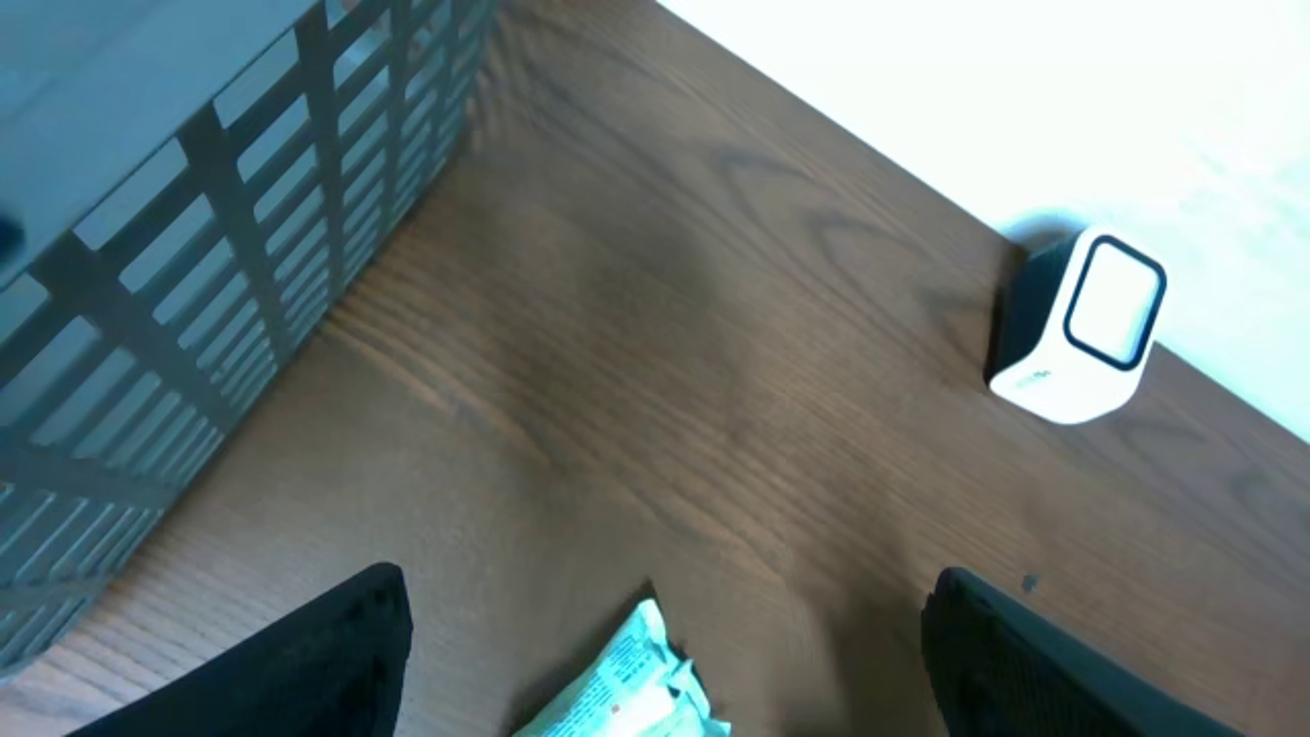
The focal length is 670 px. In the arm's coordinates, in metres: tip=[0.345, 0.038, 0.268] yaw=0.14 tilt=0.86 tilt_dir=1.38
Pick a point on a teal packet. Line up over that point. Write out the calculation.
Teal packet: pixel (635, 697)
Spot straight below the gripper: (465, 601)
Error right in the picture ≈ 0.084 m
Error up in the picture ≈ -0.044 m
Picture right, in the arm's axes = (cos(yaw), sin(yaw)) = (cos(0.14), sin(0.14)) = (0.990, 0.140)
Picture up, in the arm's axes = (-sin(yaw), cos(yaw)) = (-0.140, 0.990)
Move = error right × picture right + error up × picture up = 0.084 × (0.990, 0.140) + (-0.044) × (-0.140, 0.990) = (0.089, -0.032) m
Goal = tip + move = (0.345, 0.038) + (0.089, -0.032) = (0.434, 0.006) m
Length of the move = √(0.089² + (-0.032)²) = 0.095 m
Lined up to begin with (within 0.02 m)? 0.095 ≥ 0.02, so no
